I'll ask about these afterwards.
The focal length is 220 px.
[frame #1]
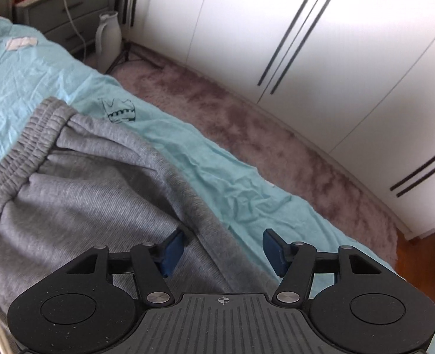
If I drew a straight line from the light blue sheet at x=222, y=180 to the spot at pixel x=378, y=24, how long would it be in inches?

32.4 inches

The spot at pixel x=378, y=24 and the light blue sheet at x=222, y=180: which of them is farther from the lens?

the spot at pixel x=378, y=24

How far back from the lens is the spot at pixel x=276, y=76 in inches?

33.2 inches

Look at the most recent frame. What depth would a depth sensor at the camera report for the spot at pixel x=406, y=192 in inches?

32.4 inches

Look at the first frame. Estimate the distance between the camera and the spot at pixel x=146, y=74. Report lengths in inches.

36.5 inches

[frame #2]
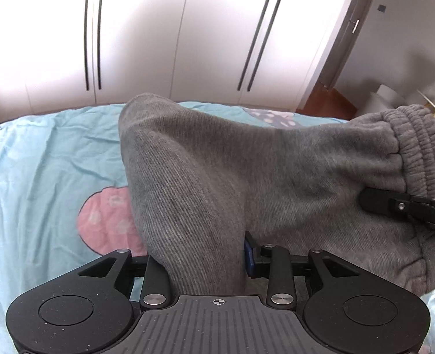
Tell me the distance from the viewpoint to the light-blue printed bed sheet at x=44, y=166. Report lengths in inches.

8.5 inches

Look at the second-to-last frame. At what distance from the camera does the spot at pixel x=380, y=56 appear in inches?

21.8 inches

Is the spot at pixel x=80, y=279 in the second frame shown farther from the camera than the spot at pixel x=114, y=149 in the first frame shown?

nope

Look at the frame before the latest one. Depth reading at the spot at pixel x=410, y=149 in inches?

27.4 inches

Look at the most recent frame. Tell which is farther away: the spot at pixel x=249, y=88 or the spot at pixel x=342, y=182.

the spot at pixel x=249, y=88

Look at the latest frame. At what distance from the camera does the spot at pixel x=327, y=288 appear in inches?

2.4 inches

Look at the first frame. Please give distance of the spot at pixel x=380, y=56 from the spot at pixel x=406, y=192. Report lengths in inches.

27.3 inches

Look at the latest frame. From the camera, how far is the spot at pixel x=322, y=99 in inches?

79.9 inches

